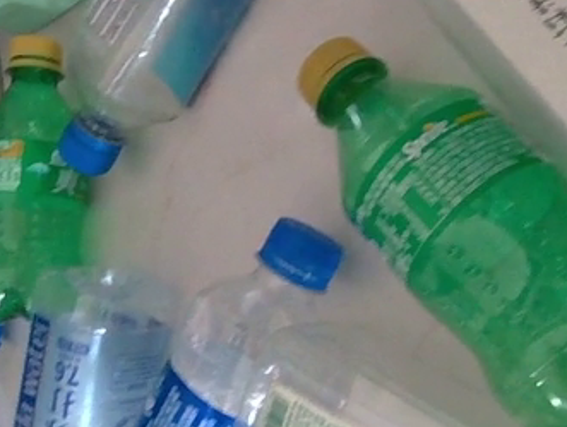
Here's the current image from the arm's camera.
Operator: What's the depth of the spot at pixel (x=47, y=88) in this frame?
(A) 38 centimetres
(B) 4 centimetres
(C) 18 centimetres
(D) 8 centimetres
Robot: (A) 38 centimetres
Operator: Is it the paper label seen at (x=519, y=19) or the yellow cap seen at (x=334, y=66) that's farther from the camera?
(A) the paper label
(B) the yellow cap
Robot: (B) the yellow cap
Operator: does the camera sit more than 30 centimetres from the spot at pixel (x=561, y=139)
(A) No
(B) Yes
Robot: (A) No
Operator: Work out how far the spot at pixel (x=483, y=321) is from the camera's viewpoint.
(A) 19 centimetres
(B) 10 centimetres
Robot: (A) 19 centimetres
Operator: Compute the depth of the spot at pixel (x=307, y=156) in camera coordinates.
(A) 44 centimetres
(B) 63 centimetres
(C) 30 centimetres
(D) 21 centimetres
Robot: (C) 30 centimetres
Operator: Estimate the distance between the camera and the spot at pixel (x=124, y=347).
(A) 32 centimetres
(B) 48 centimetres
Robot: (A) 32 centimetres
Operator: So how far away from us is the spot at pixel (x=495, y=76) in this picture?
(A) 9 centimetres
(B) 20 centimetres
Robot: (B) 20 centimetres
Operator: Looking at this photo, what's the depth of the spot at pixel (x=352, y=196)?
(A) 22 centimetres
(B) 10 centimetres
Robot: (A) 22 centimetres
